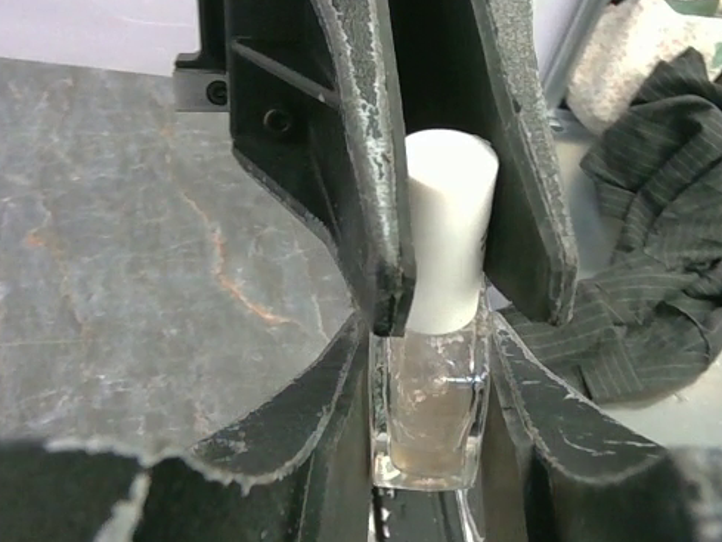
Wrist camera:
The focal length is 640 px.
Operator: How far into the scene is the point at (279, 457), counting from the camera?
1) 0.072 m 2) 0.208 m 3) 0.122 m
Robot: 1) 0.072 m
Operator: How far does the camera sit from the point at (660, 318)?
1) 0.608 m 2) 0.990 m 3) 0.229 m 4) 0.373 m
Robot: 1) 0.608 m
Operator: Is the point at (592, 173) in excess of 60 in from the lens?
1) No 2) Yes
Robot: 1) No
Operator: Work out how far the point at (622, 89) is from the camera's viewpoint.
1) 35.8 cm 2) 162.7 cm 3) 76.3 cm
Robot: 3) 76.3 cm
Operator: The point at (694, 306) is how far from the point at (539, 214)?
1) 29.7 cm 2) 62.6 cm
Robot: 2) 62.6 cm
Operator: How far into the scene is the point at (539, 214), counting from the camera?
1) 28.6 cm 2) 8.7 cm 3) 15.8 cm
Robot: 2) 8.7 cm
